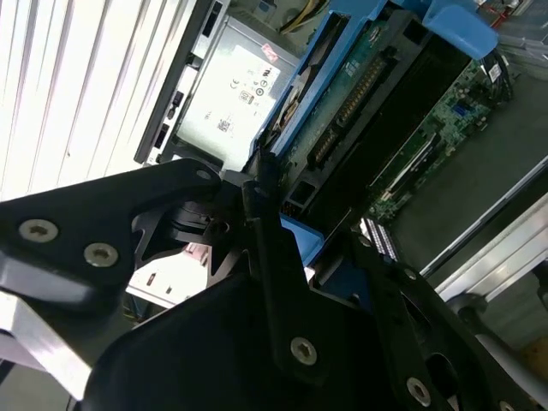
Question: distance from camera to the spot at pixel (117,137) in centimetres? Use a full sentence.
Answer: In this image, the depth of the spot at pixel (117,137) is roughly 49.8 centimeters.

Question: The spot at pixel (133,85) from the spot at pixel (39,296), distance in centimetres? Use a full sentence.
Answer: The spot at pixel (133,85) and the spot at pixel (39,296) sit about 45.4 centimeters from each other.

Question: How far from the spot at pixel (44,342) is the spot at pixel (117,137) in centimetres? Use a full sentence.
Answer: The 3D distance between the spot at pixel (117,137) and the spot at pixel (44,342) comes to 48.7 centimeters.

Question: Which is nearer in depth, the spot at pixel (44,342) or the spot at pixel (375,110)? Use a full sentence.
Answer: Of the spot at pixel (44,342) and the spot at pixel (375,110), the lower depth value goes to the spot at pixel (44,342).

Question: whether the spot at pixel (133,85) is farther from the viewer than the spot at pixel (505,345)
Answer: No

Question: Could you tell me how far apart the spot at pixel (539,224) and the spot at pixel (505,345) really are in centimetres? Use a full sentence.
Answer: In the real scene, the spot at pixel (539,224) and the spot at pixel (505,345) are separated by 21.5 centimeters, point to point.

